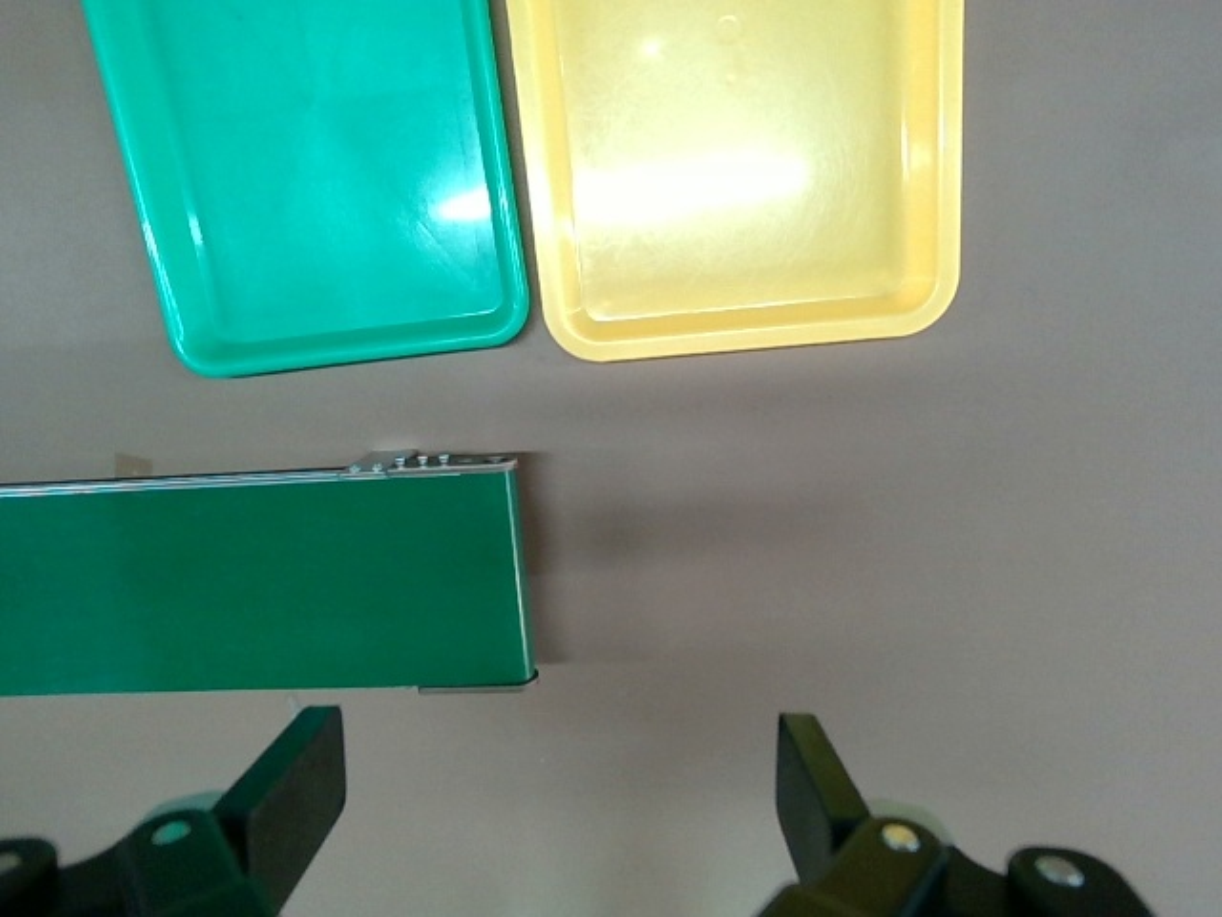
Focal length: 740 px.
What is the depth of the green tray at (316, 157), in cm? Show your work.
Actual size ≈ 24.9 cm
Edge pixels: (134, 191), (506, 148)
Apparent size = √((506 - 134)² + (191 - 148)²) = 374 px
Distance = focal length × actual size / apparent size = 740 × 24.9 / 374 = 49.3 cm
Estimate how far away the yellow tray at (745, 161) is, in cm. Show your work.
Actual size ≈ 26.6 cm
Edge pixels: (527, 180), (959, 180)
Apparent size = 959 - 527 = 432 px
Distance = focal length × actual size / apparent size = 740 × 26.6 / 432 = 45.6 cm
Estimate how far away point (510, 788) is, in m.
0.606
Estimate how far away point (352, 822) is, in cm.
62.5
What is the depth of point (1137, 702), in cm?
55.3
